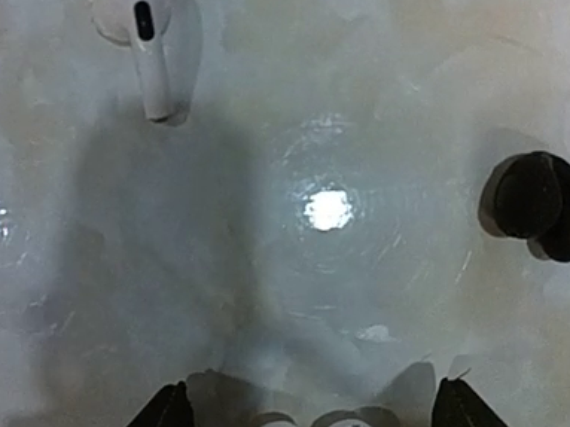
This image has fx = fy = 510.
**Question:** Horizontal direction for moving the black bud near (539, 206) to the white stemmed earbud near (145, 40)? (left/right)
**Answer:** left

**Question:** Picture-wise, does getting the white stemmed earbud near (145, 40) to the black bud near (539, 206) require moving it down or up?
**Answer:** down

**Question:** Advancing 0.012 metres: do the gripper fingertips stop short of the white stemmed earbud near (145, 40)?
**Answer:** yes

